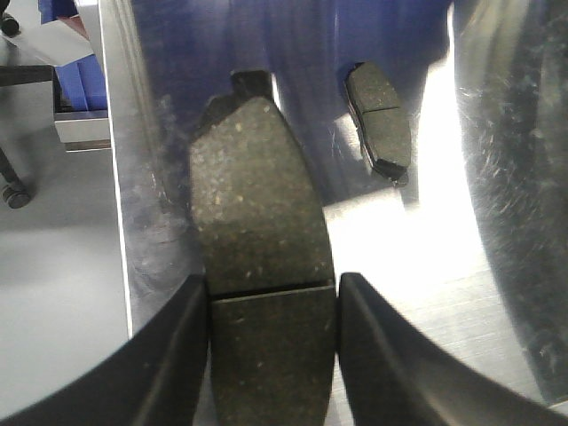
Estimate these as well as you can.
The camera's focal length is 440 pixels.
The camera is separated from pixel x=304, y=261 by 12 centimetres.
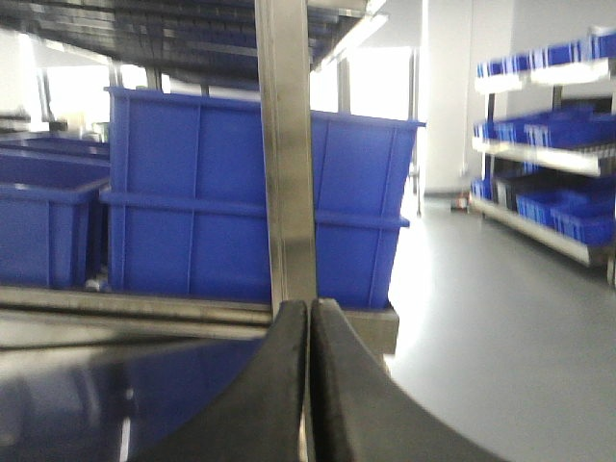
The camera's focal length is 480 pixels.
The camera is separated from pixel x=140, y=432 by 49 centimetres.
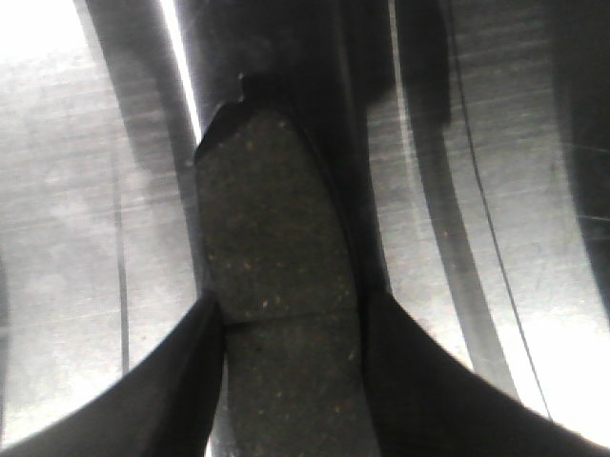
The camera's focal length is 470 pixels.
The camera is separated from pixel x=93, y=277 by 13 centimetres.
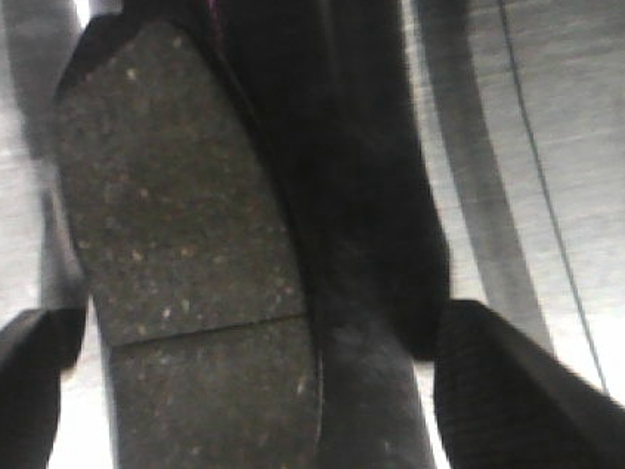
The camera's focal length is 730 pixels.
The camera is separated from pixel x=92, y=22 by 12 centimetres.
